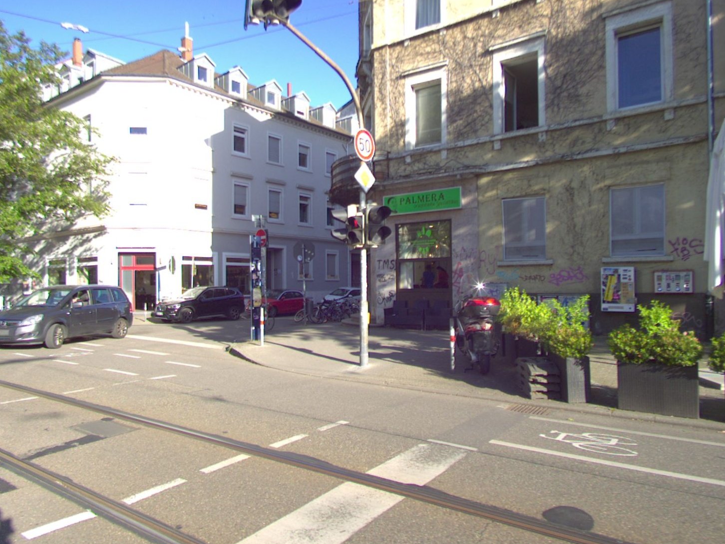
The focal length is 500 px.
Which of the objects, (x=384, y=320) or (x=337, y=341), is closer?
(x=337, y=341)

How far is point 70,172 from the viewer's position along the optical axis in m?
22.0

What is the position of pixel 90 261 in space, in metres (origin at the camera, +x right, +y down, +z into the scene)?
(-17.80, -0.69, 31.24)

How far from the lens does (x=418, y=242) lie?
598 inches

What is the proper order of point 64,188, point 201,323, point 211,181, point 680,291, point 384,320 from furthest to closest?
1. point 211,181
2. point 64,188
3. point 201,323
4. point 384,320
5. point 680,291

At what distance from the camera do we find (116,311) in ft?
48.0

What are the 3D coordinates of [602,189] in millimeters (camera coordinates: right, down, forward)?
(5793, -1940, 12680)

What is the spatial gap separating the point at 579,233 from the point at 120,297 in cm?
1313

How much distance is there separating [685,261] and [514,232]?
384 cm

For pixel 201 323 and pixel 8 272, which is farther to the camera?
pixel 8 272

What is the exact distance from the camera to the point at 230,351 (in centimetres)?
1204

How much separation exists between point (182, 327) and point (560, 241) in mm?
13356

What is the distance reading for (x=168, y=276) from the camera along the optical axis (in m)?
25.2

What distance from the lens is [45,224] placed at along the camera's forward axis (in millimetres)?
28447

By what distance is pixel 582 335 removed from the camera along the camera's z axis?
689 centimetres

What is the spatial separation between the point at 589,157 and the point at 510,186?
1.96 meters

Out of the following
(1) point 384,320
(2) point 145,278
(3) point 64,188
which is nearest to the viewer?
(1) point 384,320

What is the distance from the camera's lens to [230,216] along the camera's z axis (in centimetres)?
2839

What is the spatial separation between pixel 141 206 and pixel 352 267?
16585 mm

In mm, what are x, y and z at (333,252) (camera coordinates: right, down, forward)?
(-2086, -1344, 35283)

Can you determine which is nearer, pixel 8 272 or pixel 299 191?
pixel 8 272

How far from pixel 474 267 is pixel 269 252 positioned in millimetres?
20202

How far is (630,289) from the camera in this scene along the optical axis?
12.1m
